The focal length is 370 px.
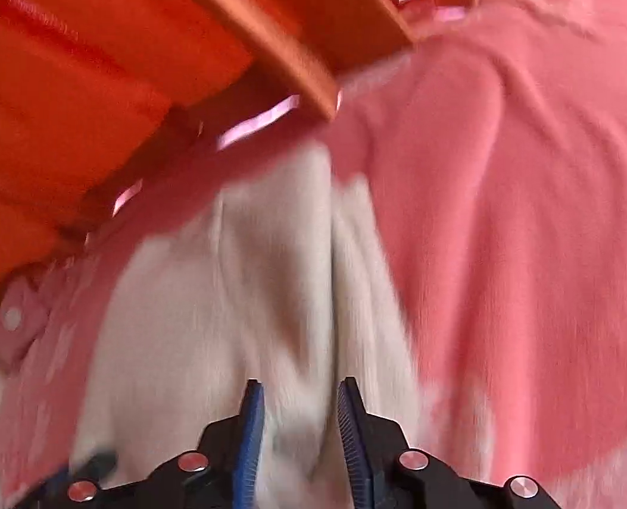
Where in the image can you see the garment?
(237, 306)

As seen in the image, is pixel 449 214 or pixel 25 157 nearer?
pixel 449 214

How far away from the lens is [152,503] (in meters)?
0.058

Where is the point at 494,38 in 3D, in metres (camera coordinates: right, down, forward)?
(0.176, -0.216, 0.282)

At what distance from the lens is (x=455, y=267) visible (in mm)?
193

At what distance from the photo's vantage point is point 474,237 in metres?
0.197

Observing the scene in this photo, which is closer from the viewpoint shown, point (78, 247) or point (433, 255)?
point (433, 255)

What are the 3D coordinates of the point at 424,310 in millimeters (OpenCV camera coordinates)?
(59, 29, 187)

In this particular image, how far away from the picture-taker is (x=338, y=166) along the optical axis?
311 mm

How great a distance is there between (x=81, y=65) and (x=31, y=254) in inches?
16.00

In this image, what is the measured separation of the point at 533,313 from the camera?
160 mm

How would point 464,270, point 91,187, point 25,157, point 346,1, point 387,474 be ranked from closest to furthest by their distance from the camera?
point 387,474 < point 464,270 < point 346,1 < point 25,157 < point 91,187

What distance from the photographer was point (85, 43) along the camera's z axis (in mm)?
352

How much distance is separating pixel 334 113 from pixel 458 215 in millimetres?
211

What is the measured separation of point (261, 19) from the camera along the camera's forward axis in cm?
31.2

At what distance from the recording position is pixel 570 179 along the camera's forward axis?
0.184m

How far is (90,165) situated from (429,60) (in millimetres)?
523

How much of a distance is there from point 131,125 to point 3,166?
24.5 cm
